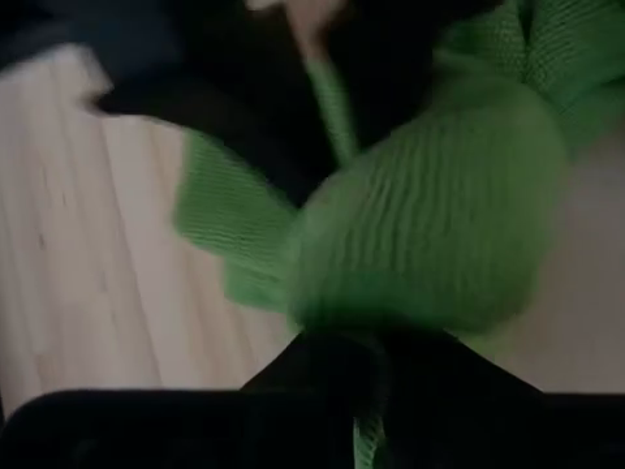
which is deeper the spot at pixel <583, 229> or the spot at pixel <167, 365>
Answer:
the spot at pixel <167, 365>
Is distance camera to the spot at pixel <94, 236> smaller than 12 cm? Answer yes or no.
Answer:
no
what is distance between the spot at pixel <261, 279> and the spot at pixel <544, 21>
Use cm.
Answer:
about 13.4 cm
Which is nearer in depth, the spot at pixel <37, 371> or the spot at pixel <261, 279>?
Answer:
the spot at pixel <261, 279>
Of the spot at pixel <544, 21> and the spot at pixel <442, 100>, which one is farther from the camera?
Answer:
the spot at pixel <544, 21>
